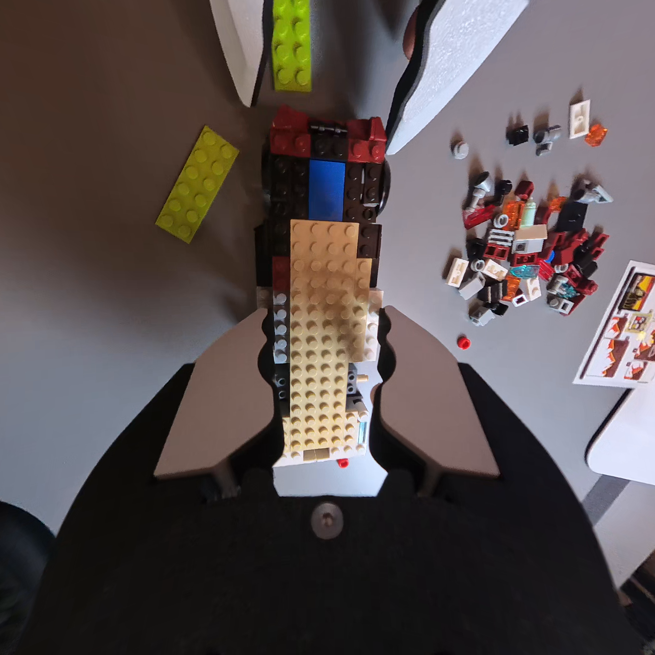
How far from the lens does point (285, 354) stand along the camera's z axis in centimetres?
14.2

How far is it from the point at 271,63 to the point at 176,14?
0.125ft

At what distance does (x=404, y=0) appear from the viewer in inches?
4.76

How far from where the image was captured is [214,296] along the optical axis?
0.145 metres

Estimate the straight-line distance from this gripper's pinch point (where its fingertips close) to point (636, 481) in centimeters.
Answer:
38.4

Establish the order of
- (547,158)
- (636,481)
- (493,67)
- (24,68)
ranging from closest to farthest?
(24,68)
(493,67)
(547,158)
(636,481)

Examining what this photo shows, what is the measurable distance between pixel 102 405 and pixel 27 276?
0.072 m

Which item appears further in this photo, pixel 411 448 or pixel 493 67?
pixel 493 67

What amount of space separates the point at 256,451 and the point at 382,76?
0.166 metres

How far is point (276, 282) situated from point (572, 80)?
0.191 metres

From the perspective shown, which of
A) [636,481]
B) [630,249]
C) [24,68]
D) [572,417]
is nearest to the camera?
[24,68]

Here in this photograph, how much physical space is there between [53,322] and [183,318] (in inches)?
2.28

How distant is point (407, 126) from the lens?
108 millimetres

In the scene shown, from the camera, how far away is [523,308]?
188mm

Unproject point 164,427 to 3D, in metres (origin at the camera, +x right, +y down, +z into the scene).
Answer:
(-0.042, 0.026, 0.070)

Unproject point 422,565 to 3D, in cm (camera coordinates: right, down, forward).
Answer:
(1.5, 3.8, 4.4)

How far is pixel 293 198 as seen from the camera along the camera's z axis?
0.120 meters

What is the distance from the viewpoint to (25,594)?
15.7 cm

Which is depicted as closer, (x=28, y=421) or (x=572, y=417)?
(x=28, y=421)

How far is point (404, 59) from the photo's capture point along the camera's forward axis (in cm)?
12.8

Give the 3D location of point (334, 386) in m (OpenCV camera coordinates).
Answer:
(0.004, 0.033, 0.152)

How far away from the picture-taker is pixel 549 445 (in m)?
0.241

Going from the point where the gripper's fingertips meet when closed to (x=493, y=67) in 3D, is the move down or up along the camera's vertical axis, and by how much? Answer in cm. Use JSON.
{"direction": "up", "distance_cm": 12.1}

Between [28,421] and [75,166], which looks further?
[28,421]

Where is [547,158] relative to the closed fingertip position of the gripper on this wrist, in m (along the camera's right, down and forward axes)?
(0.126, -0.089, 0.013)

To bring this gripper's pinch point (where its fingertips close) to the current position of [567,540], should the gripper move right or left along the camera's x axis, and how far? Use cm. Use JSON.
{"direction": "right", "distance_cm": 4.4}

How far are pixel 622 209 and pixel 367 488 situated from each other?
10.22 inches
